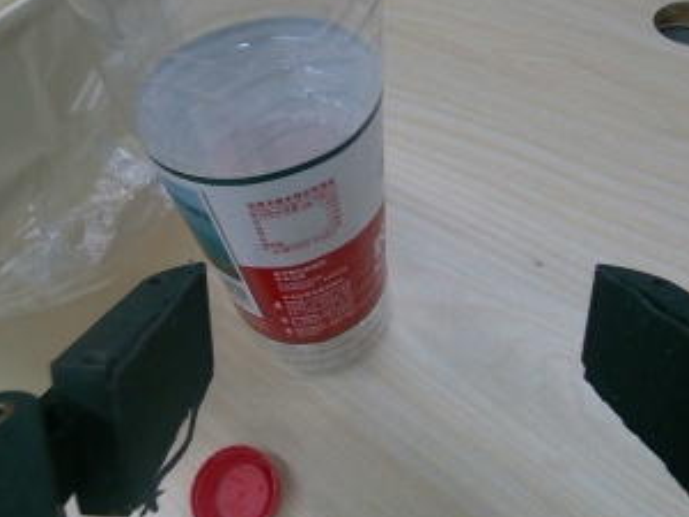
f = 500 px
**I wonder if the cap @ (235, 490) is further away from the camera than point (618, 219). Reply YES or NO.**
NO

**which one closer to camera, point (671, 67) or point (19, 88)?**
point (19, 88)

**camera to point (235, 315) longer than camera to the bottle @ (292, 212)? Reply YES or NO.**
YES

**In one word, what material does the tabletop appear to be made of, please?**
Wood

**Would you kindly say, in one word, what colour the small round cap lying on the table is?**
Red

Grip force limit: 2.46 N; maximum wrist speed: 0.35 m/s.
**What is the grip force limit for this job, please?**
2.46 N

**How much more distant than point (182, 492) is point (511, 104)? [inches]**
3.7 in

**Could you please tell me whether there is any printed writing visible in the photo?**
Yes, there is.

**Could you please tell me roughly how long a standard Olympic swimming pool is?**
50 metres

